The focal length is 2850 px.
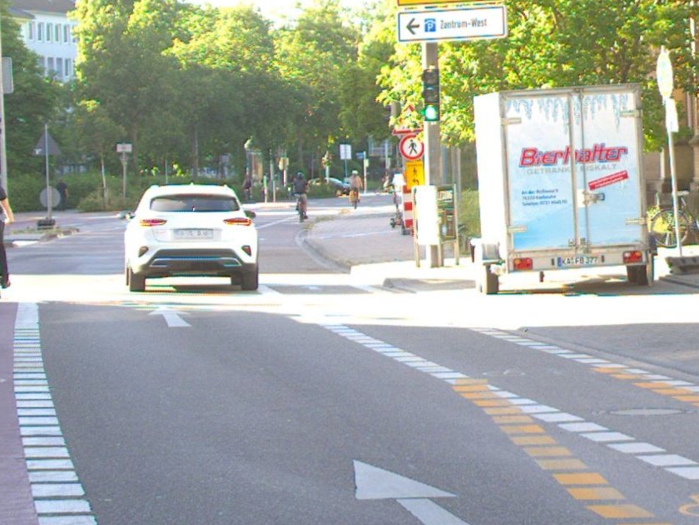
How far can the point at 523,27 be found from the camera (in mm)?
43257

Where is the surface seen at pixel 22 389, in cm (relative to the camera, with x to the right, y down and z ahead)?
(-241, 93, 2121)

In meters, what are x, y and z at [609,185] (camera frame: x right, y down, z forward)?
(3.22, -0.95, 35.20)

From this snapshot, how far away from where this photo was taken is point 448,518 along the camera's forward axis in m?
13.0

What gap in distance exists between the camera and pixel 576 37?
46.4 meters

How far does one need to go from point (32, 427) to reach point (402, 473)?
377 centimetres

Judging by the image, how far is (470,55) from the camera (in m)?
45.5

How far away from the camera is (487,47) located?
45.9 meters

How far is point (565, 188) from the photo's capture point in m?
35.2

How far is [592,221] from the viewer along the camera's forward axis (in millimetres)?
35214

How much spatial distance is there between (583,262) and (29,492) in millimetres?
21319

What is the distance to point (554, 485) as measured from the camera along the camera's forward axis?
14.4 m

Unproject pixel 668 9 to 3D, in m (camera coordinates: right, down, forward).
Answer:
(5.07, -4.00, 45.18)

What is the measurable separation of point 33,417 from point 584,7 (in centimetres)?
3097

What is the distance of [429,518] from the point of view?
1302cm
